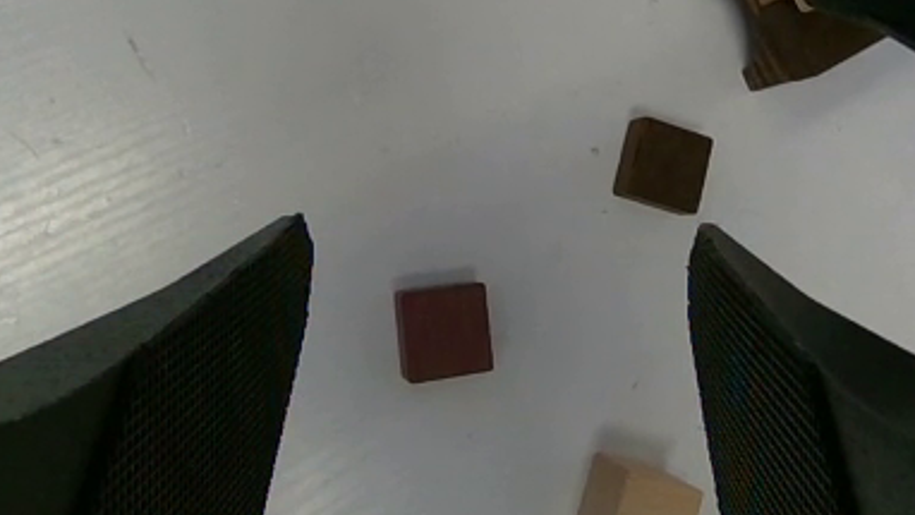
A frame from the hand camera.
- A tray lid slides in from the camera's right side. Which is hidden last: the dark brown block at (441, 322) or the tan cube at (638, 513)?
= the dark brown block
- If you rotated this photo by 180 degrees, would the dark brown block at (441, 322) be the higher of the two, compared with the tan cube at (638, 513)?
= no
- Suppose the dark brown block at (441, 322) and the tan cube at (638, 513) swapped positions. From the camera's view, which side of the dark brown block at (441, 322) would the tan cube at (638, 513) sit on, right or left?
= left
